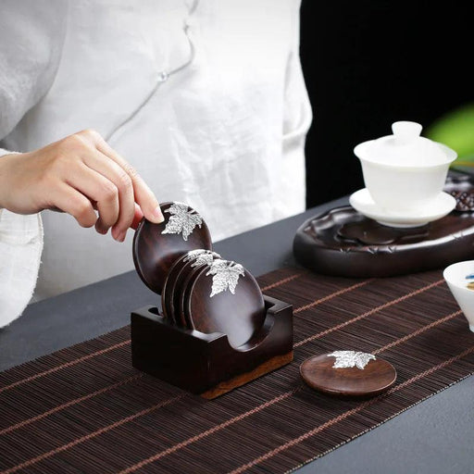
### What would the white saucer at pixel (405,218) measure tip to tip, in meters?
Somewhere around 0.09 meters.

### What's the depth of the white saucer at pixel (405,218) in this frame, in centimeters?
The camera is 121 centimeters from the white saucer at pixel (405,218).

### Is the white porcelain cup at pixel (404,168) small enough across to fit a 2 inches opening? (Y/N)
N

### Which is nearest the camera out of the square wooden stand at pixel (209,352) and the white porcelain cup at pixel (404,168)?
I'd say the square wooden stand.

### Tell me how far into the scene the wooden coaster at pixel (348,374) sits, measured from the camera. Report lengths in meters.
The camera is 0.98 meters from the wooden coaster at pixel (348,374).

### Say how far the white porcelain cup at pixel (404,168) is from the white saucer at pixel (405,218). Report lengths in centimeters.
Straight line: 5 centimeters.

